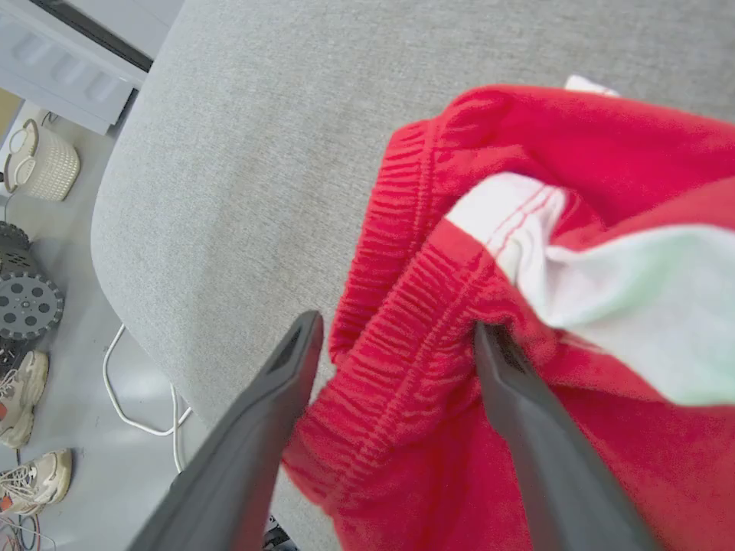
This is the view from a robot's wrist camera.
Q1. Is it more than 71cm from the camera to the small wheeled machine @ [17, 304]? Return a boolean.
A1. true

Q2. Let me know the depth of the smooth floor @ [80, 437]. Use a full sentence.
A2. In camera coordinates, the smooth floor @ [80, 437] has a depth of 140.2cm.

Q3. camera-to-woven basket @ [44, 164] minus camera-to-pixel [189, 193]? Use a full sentence.
A3. From the viewpoint, the woven basket @ [44, 164] is farther than pixel [189, 193] by approximately 139.2cm.

Q4. Where along the depth axis is pixel [651, 24], counting from the camera? Tell me briefly.
A4. From the lens, pixel [651, 24] is about 11.0cm away.

Q5. Measure how much further back pixel [17, 434] is relative to pixel [384, 60]. Use a full sentence.
A5. The additional distance from the camera to pixel [17, 434], beyond pixel [384, 60], is 154.0cm.

Q6. Between pixel [123, 163] and pixel [393, 450], which is at greater depth? Use a full sentence.
A6. Comparing pixel [393, 450] and pixel [123, 163], the more distant object is pixel [123, 163].

Q7. distance camera pixel [485, 100]
Tell me briefly.
A7. From the lens, pixel [485, 100] is about 9.0cm away.

